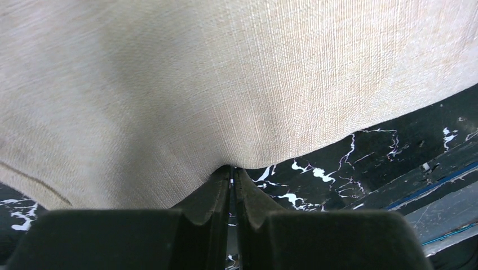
Measured left/right from the fingertips, the cloth at (160,89) sits 0.029 metres left.
